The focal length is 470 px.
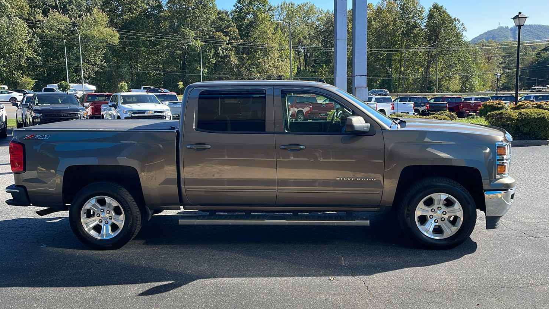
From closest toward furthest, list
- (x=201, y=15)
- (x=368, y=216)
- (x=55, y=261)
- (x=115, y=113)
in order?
(x=55, y=261) → (x=368, y=216) → (x=115, y=113) → (x=201, y=15)

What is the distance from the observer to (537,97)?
39430mm

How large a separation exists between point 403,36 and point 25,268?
79501 mm

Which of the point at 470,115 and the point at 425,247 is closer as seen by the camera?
the point at 425,247

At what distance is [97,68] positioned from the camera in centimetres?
7439

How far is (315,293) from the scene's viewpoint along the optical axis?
14.0 ft

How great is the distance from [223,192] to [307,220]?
3.33 feet

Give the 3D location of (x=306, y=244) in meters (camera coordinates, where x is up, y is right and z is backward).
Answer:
(-1.10, 0.39, -5.70)

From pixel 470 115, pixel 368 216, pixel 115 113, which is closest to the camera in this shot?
pixel 368 216

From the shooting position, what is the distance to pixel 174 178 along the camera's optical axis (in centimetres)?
537

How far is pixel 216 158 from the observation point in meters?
5.31

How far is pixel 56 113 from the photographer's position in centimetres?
1706

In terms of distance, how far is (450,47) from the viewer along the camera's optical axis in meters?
77.3

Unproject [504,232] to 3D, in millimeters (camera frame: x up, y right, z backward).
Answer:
(-1007, 2968, -6089)

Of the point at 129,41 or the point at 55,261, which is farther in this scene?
the point at 129,41

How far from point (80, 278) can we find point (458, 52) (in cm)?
8239

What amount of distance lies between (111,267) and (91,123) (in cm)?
206

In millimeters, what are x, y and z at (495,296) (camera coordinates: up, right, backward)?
(-1269, 1968, -4198)

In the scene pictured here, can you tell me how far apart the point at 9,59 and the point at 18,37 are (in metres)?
3.53

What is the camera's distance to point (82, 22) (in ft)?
237

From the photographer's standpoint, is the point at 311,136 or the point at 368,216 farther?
the point at 368,216

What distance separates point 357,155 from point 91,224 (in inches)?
125

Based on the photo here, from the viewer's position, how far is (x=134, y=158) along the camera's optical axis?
5.33 meters
